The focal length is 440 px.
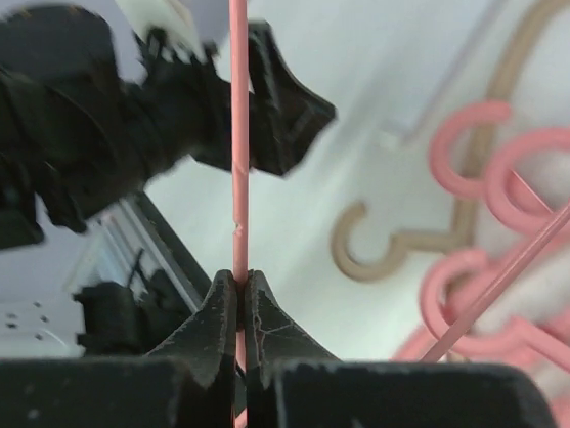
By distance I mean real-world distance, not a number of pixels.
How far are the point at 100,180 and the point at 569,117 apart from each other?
336 mm

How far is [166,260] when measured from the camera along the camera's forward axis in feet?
2.00

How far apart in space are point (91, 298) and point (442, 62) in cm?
41.7

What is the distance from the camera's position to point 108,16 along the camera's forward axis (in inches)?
23.73

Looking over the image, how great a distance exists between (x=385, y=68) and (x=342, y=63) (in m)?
0.06

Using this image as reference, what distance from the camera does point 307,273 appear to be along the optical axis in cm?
46.4

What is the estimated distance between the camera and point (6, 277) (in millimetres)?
711

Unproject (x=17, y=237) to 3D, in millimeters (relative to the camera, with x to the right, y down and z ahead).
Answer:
(-154, 13, 241)

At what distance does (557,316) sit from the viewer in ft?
1.03

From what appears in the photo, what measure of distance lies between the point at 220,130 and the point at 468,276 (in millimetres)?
220

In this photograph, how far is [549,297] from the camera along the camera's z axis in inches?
12.91

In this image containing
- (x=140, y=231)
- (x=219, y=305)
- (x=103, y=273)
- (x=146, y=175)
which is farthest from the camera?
(x=103, y=273)

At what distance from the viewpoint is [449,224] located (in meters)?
0.38

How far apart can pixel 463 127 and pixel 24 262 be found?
699 millimetres

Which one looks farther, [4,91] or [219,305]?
[4,91]

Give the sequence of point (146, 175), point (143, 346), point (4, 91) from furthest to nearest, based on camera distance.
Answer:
1. point (143, 346)
2. point (146, 175)
3. point (4, 91)

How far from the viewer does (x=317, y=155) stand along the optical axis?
0.49 m

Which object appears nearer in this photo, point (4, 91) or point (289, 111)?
point (4, 91)

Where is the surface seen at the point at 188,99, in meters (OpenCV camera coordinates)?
(-0.061, -0.072, 0.278)

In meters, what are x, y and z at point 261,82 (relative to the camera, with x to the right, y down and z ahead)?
(-0.015, -0.080, 0.272)

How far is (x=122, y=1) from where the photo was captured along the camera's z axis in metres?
0.26

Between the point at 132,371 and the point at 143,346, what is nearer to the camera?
the point at 132,371

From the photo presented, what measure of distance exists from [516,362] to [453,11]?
29.4 centimetres
